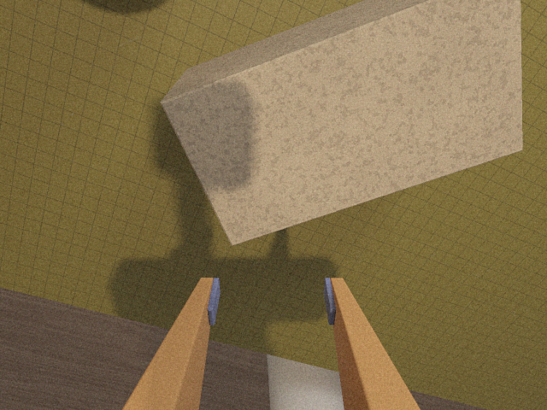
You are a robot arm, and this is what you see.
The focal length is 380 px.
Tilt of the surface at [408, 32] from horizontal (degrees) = 0
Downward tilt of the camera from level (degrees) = 61
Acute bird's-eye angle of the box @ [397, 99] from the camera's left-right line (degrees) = 19
